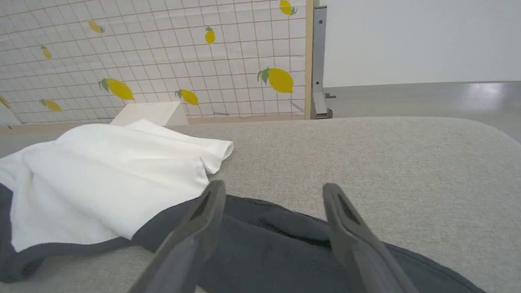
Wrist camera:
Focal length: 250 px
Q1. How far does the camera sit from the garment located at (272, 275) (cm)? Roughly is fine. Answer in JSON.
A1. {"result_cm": 20}

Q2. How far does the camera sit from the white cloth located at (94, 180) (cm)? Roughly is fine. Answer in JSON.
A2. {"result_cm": 25}

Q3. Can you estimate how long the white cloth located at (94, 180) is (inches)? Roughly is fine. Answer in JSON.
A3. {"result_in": 9}

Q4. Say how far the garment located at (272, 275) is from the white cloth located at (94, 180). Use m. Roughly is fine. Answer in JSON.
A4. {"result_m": 0.20}

